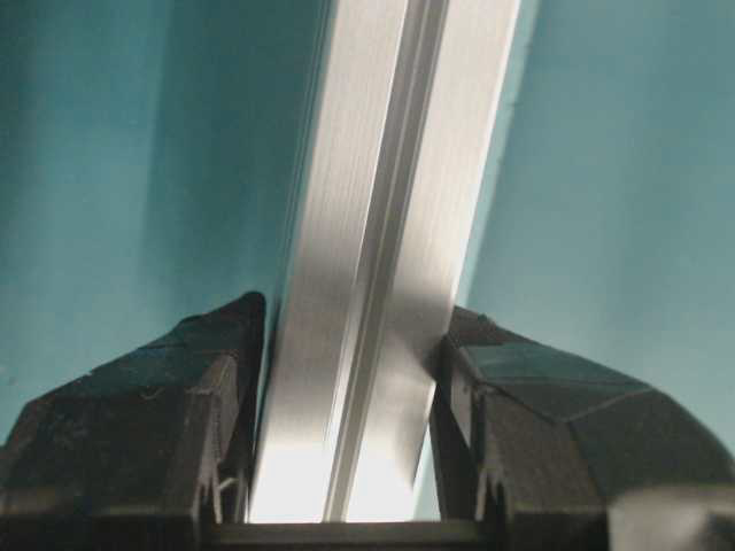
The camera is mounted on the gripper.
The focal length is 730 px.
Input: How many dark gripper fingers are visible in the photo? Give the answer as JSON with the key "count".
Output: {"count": 2}
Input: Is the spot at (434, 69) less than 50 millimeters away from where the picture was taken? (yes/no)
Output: no
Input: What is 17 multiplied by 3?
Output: 17 multiplied by 3 is 51.
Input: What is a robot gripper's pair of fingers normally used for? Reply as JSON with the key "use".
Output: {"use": "grasping and holding objects"}
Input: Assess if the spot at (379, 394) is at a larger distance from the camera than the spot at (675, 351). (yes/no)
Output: no
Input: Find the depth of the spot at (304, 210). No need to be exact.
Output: Close to 116 millimeters.
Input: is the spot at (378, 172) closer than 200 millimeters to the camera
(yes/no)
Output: yes
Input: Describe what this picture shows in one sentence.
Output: A close view past dark gripper jaws shows a long, shiny brushed-metal strip with a groove down its middle, set against a blue-green surface.
